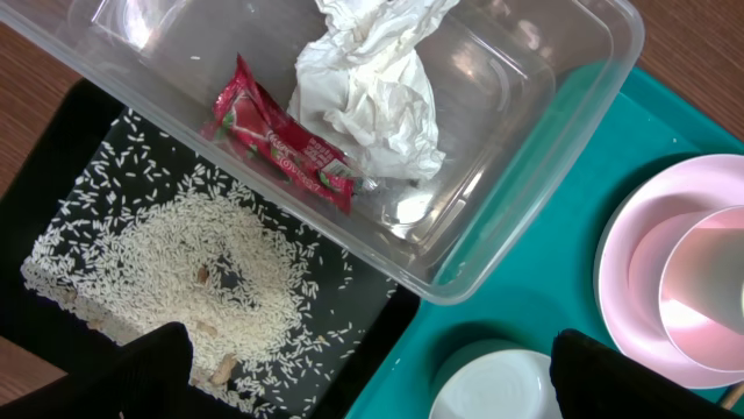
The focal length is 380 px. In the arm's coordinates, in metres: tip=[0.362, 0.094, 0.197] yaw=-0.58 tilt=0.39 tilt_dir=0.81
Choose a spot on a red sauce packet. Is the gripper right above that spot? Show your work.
Red sauce packet: at (249, 114)
Spot straight below the gripper: (357, 260)
Gap right in the image: about -0.072 m
Gap up in the image: about 0.087 m
Image right, in the arm's axes = (cos(yaw), sin(yaw)) = (cos(-0.58), sin(-0.58)) = (0.836, -0.548)
Image up, in the arm's axes = (-sin(yaw), cos(yaw)) = (0.548, 0.836)
Move = gap right * image right + gap up * image up = -0.072 * (0.836, -0.548) + 0.087 * (0.548, 0.836) = (-0.013, 0.112) m
Target = tip + move = (0.362, 0.094) + (-0.013, 0.112) = (0.349, 0.206) m
Distance to move = sqrt((-0.013)^2 + 0.112^2) = 0.113 m
Lined up (within 0.02 m)? 0.113 >= 0.02, so no
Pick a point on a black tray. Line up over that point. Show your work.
Black tray: at (44, 329)
Spot straight below the gripper: (357, 260)
Gap right in the image: about -0.236 m
Gap up in the image: about -0.073 m
Image right, in the arm's axes = (cos(yaw), sin(yaw)) = (cos(-0.58), sin(-0.58)) = (0.836, -0.548)
Image up, in the arm's axes = (-sin(yaw), cos(yaw)) = (0.548, 0.836)
Move = gap right * image right + gap up * image up = -0.236 * (0.836, -0.548) + (-0.073) * (0.548, 0.836) = (-0.237, 0.068) m
Target = tip + move = (0.362, 0.094) + (-0.237, 0.068) = (0.125, 0.162) m
Distance to move = sqrt((-0.237)^2 + 0.068^2) = 0.247 m
Lined up before moving (within 0.02 m)? 0.247 >= 0.02, so no
